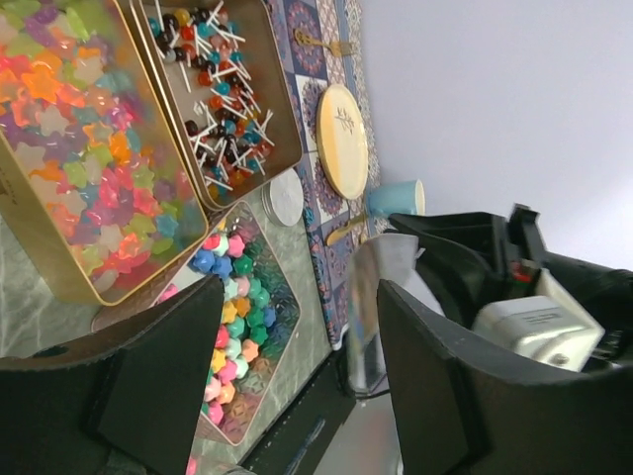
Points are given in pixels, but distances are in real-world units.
Prompt: What's the length of the vector from the spot at <368, 59> to the spot at <61, 78>?
Response: 72.7 cm.

Prompt: The spot at <141, 94> is how far from the camera?
Response: 29.9 cm.

Prompt: Are the camera and the spot at <61, 78> separated by more than 50 cm?
Response: No.

Prompt: The spot at <79, 91> further away than the spot at <160, 148>?
Response: No.

Prompt: What's the depth of the spot at <123, 180> in this frame?
Response: 30.3 cm.

Prompt: Does the spot at <558, 334> appear deeper in the image than the spot at <368, 59>?
Response: No.

Prompt: Estimate the distance that separates the spot at <123, 180> and the spot at <558, 334>.
Response: 30.3 cm.

